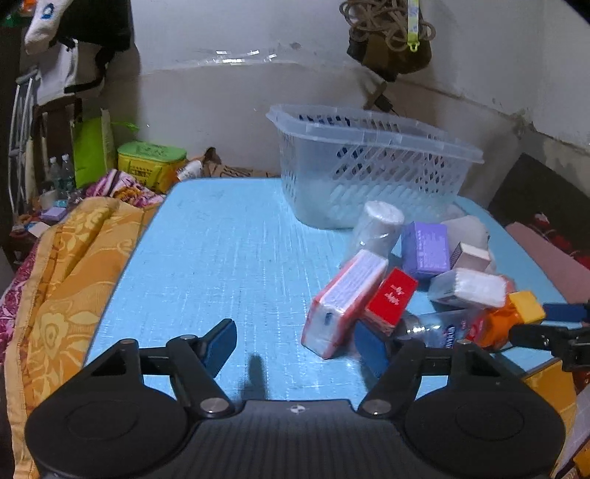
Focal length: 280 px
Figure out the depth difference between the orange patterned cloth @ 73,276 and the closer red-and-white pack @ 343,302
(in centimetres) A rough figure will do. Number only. 33
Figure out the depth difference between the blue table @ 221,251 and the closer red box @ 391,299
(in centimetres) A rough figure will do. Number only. 10
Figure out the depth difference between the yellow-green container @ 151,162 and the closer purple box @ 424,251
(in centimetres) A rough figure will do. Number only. 62
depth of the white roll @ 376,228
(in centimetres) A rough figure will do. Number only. 22
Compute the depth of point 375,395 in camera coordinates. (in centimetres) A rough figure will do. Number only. 6
